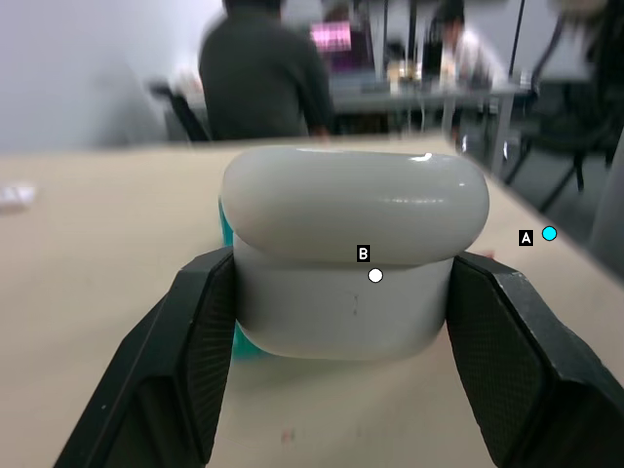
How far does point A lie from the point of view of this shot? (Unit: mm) 329 millimetres
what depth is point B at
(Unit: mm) 83 millimetres
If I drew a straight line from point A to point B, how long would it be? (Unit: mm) 314 millimetres
